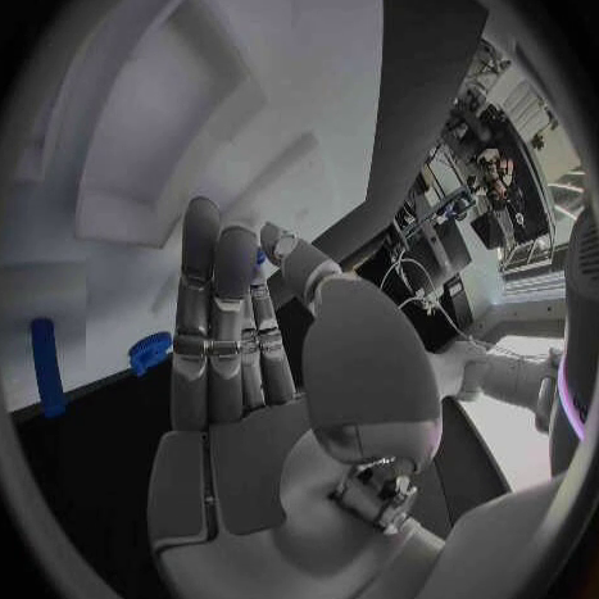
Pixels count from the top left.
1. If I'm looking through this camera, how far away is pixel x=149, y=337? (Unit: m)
0.160
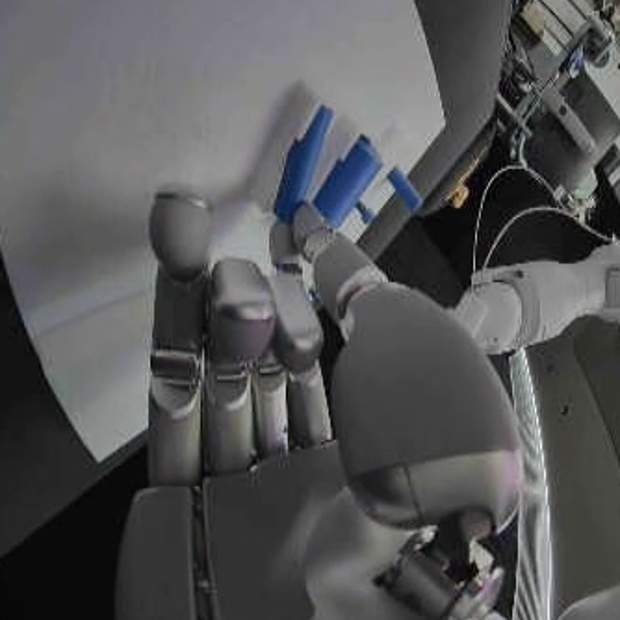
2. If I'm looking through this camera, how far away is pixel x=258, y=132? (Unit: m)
0.105
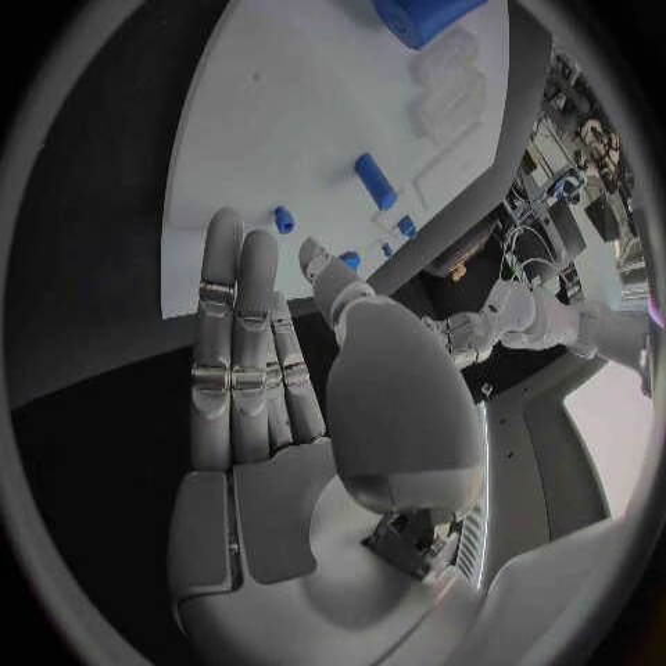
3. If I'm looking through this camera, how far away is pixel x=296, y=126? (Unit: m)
0.092
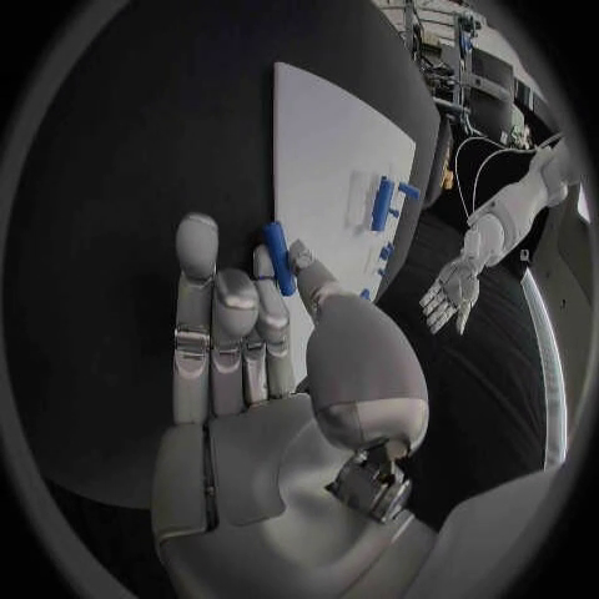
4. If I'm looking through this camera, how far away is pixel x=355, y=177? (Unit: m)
0.175
